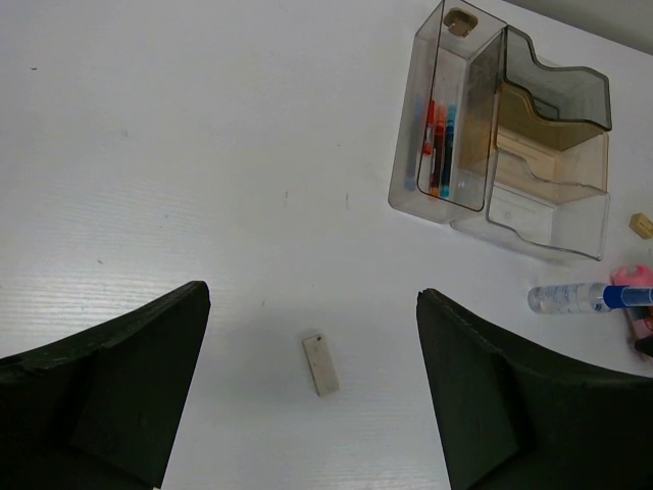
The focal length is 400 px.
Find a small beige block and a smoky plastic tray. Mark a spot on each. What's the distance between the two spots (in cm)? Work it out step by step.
Small beige block: pixel (321, 363), depth ≈ 36.9 cm
Smoky plastic tray: pixel (490, 153), depth ≈ 40.8 cm
Gap across the image ≈ 26.6 cm
Depth gap = 40.8 − 36.9 = 3.9 cm
Total distance = √(gap across the image² + depth gap²) = √(26.6² + 3.9²) = 26.9 cm
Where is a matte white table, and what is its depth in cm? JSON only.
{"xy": [154, 123], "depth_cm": 36.1}
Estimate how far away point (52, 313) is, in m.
0.312
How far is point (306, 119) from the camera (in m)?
0.413
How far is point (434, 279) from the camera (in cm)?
43.3
